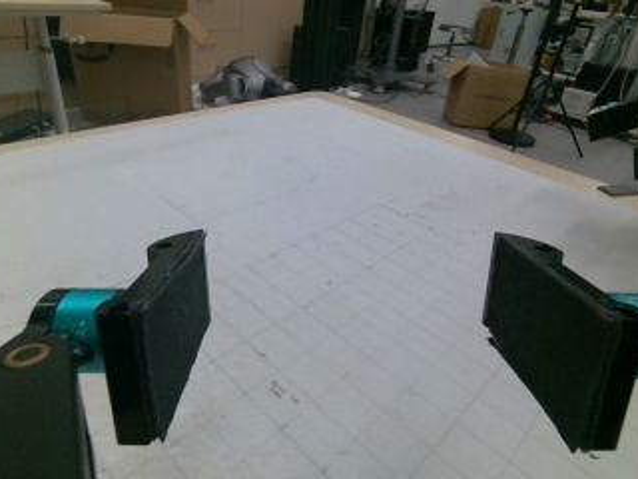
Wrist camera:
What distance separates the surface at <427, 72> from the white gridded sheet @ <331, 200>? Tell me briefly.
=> I'd say 3.92 m.
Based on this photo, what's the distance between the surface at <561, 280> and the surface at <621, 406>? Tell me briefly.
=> It's about 0.02 m.
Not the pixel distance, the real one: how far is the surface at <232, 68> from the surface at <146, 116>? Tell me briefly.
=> My estimate is 0.58 m.
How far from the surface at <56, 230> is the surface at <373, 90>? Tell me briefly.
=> Straight line: 3.32 m.
